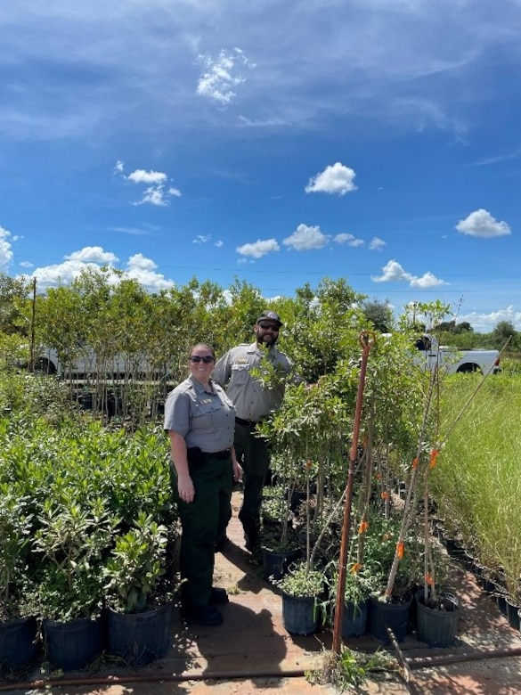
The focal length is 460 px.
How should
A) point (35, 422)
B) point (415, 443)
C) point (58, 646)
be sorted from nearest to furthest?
1. point (58, 646)
2. point (415, 443)
3. point (35, 422)

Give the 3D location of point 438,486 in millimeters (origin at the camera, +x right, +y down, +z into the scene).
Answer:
(1595, 1240, 4094)

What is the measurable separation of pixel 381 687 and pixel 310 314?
2574mm

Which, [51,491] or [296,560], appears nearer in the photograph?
[51,491]

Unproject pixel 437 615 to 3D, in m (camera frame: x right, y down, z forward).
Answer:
(1.02, 1.54, 2.63)

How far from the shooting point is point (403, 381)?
2.72 meters

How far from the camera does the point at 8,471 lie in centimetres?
294

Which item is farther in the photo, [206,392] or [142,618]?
[206,392]

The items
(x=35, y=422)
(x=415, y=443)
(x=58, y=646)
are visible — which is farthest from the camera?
(x=35, y=422)

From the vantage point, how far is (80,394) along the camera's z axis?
8586mm

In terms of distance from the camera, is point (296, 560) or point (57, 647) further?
point (296, 560)

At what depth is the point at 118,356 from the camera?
23.8 ft

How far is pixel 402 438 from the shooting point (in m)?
2.96

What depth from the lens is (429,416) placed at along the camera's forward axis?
2896mm

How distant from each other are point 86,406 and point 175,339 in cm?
332

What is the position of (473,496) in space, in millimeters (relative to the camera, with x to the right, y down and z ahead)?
(1668, 1169, 3582)

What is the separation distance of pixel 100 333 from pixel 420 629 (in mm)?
5604

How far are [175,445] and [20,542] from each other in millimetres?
924

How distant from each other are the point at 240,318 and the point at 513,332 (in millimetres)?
26062

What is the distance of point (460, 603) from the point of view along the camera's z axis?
3.19m

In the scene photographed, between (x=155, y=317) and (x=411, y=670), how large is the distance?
5.39 metres

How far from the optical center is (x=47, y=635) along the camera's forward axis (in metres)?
2.35

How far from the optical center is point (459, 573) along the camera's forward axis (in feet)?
12.0
